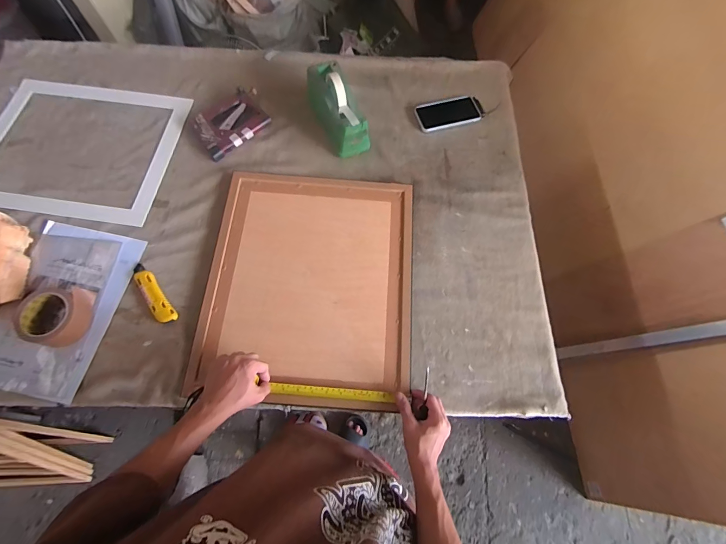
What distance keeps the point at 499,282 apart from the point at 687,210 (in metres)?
0.825

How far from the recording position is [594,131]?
139.6cm

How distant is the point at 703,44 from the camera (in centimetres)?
113.7

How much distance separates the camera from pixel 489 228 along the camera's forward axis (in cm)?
78.8

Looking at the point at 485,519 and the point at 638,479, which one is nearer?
the point at 638,479

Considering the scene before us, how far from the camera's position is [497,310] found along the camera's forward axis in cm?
71.2

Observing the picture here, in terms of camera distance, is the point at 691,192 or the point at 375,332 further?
the point at 691,192

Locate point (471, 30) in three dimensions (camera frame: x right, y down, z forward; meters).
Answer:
(0.678, -1.507, 2.219)

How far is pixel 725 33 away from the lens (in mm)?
1086

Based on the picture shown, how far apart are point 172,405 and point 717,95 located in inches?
65.36

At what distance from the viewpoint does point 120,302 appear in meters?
0.688

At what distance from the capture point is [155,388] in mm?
622

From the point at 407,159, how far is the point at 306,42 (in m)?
1.223

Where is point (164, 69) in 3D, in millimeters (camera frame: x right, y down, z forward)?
(-529, -537, 928)

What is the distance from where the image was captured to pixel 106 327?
0.668 m

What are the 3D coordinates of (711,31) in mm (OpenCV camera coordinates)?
(1085, -749, 1125)

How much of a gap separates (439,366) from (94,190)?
850mm

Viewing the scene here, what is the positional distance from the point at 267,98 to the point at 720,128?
1300mm

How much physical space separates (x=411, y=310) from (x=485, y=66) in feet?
2.397

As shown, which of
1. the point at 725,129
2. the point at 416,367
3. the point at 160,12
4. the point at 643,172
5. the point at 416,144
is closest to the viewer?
the point at 416,367

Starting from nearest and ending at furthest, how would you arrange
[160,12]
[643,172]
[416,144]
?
[416,144] < [643,172] < [160,12]

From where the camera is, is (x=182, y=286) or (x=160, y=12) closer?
(x=182, y=286)

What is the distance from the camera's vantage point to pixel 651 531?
124.0cm
